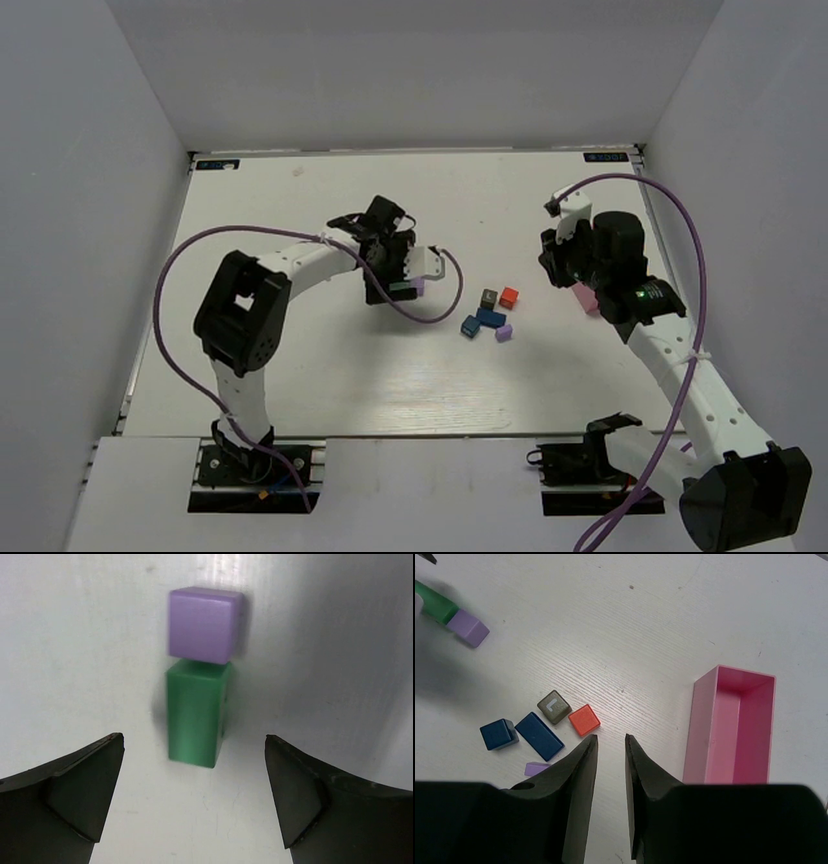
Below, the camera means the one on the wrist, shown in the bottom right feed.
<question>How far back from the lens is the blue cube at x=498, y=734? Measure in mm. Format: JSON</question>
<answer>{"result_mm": 295}</answer>
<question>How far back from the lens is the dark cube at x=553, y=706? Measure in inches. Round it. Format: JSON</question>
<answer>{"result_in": 12}</answer>
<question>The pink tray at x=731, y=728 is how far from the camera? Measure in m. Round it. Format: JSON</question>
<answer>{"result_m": 0.35}</answer>
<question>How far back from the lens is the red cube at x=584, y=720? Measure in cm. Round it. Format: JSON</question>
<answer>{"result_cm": 31}</answer>
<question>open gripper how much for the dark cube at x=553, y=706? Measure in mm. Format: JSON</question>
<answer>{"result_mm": 30}</answer>
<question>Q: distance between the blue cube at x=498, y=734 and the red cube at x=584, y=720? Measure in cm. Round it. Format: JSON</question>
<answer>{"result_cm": 10}</answer>
